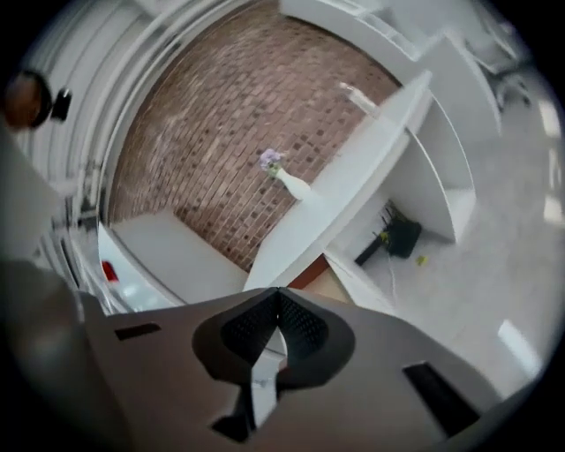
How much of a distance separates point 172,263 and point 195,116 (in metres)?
1.02

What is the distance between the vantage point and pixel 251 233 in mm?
972

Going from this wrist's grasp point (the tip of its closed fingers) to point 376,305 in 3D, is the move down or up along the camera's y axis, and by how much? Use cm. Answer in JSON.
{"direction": "down", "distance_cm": 32.8}

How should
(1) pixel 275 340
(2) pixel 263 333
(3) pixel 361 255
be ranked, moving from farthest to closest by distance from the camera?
(3) pixel 361 255
(1) pixel 275 340
(2) pixel 263 333

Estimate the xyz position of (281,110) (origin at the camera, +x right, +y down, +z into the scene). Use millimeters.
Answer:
(2, -749, 734)

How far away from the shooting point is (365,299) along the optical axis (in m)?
0.46

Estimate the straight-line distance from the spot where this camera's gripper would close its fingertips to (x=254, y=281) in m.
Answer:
0.42

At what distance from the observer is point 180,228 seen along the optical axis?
83.3 centimetres

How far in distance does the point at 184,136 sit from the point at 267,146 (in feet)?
2.18

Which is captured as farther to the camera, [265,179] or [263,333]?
[265,179]

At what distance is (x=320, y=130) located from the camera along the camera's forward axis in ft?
2.52

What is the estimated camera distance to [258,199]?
901 millimetres

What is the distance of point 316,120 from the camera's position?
0.75m

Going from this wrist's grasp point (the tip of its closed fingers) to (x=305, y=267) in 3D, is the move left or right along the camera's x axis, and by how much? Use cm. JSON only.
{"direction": "right", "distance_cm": 8.8}

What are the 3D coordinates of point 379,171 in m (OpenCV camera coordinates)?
(0.302, -0.159, 0.342)

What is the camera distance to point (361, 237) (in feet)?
2.85

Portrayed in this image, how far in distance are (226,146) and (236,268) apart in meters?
0.88

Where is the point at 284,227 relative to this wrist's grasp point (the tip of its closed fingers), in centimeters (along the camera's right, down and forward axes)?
(2.6, -3.2, 57.6)

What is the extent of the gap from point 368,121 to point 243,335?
0.99m

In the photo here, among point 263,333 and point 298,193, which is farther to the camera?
point 298,193

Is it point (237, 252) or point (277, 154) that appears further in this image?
point (237, 252)

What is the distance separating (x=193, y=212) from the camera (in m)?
0.94

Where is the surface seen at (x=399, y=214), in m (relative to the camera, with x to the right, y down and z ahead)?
(0.889, -0.062, 0.807)

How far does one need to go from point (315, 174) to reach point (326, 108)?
48.4cm

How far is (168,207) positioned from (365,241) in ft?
5.24

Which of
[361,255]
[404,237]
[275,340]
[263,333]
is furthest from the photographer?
[361,255]

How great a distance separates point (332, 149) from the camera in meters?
0.80
